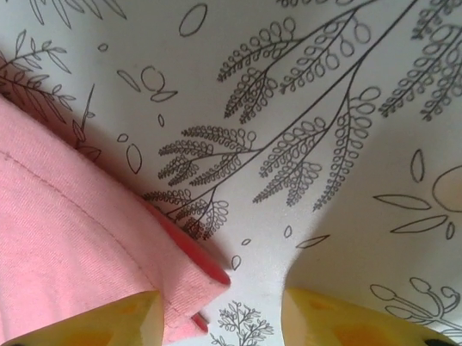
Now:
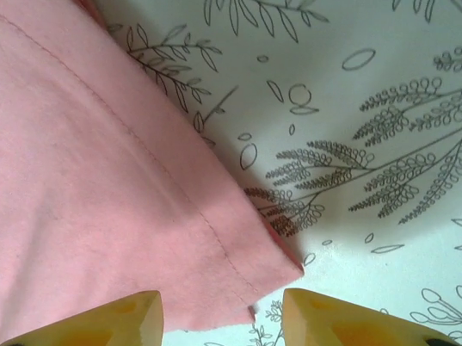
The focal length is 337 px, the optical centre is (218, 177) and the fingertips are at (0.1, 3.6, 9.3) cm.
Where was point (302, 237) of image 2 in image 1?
[219, 238]
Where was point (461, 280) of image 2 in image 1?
[412, 270]
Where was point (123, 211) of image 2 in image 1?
[44, 235]
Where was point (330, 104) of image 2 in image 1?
[186, 82]
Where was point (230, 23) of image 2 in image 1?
[59, 16]
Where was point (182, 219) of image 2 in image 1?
[91, 235]
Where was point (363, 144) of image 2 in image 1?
[238, 121]
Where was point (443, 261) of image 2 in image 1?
[382, 249]
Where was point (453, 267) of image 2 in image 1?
[397, 255]
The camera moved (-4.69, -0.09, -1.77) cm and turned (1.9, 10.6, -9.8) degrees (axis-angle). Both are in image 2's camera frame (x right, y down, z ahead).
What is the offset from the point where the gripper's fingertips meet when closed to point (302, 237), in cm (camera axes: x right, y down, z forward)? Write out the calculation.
Match in image 1: (219, 238)
Lens distortion: small
Corrected for the turn = (219, 238) rotated by (-1.9, -10.6, 9.8) degrees = (144, 245)
Disparity in x = 144 - 302 = -158 px
Pixels from centre = 144 - 218 = -74 px
Depth = (focal length × move right - pixels from centre × move ahead) / disparity = (337 × (-4.69) - (-74) × (-1.77)) / (-158) = (-1580.53 - 130.98) / (-158) = -1711.51 / (-158) = 10.8 cm
Right of the camera = (x - centre x) × depth / focal length = (302 - 218) × 10.8 / 337 = 2.7 cm
Down from the camera = (y - centre y) × depth / focal length = (237 - 177) × 10.8 / 337 = 1.9 cm
From the fingertips = (right, down, depth) - fingertips = (2.7, 1.9, 10.8) - (0.1, 3.6, 9.3) = (2.6, -1.7, 1.5) cm
Would closing now pinch that exact spot? no
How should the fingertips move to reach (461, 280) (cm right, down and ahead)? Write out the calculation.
Match in image 1: (412, 270)
Lens distortion: small
Corrected for the turn = (412, 270) rotated by (-1.9, -10.6, 9.8) degrees = (320, 299)
Disparity in x = 320 - 461 = -141 px
Pixels from centre = 320 - 218 = 102 px
Depth = (focal length × move right - pixels from centre × move ahead) / disparity = (337 × (-4.69) - 102 × (-1.77)) / (-141) = (-1580.53 - (-180.54)) / (-141) = -1399.99 / (-141) = 9.9 cm
Right of the camera ≈ 7.3 cm
Down from the camera ≈ 3.1 cm
From the fingertips = (right, down, depth) - fingertips = (7.3, 3.1, 9.9) - (0.1, 3.6, 9.3) = (7.2, -0.5, 0.6) cm
Would closing now pinch that exact spot? no
